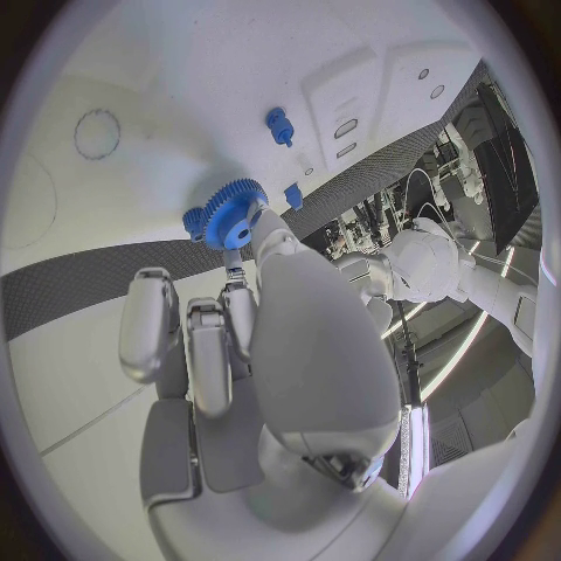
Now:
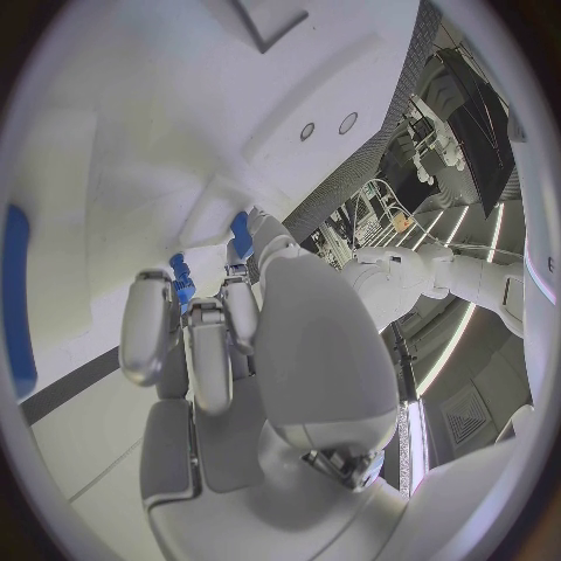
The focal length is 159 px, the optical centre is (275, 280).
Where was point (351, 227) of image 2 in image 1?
[376, 222]
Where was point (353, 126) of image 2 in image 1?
[435, 98]
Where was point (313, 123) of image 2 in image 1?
[426, 71]
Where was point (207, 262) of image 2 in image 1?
[283, 162]
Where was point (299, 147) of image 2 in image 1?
[410, 84]
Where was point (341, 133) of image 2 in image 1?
[428, 98]
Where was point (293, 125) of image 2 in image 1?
[420, 61]
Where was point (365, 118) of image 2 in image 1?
[442, 97]
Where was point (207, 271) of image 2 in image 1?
[273, 181]
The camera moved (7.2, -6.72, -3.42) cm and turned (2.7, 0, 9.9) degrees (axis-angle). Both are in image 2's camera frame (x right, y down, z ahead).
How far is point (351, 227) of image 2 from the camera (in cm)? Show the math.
Match in image 1: (376, 222)
Lens distortion: too large to triangulate
Depth ≈ 71.2 cm
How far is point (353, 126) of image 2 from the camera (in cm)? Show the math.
Match in image 1: (435, 98)
Lens distortion: too large to triangulate
Depth ≈ 11.6 cm
